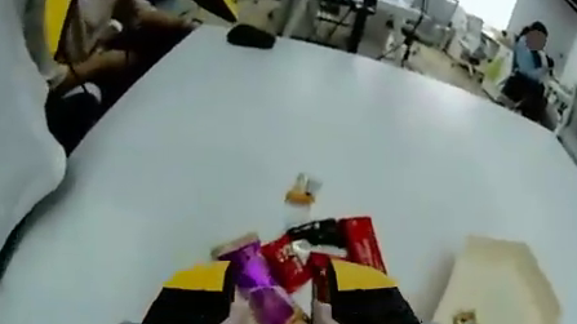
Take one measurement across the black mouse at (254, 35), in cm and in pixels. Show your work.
Real span: about 9.7 cm
Opposite edges: (227, 33), (275, 38)
Span in the image = sqrt((275 - 227)^2 + (38 - 33)^2) = 48 px
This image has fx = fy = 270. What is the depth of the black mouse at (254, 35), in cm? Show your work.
Distance = focal length * real span / span in the image = 270 * 9.7 / 48 = 54.6 cm
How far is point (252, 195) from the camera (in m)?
0.253
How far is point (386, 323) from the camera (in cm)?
6.2
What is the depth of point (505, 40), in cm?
276.0
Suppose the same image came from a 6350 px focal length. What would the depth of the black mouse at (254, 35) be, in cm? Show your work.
Distance = focal length * real span / span in the image = 6350 * 9.7 / 48 = 1283.2 cm
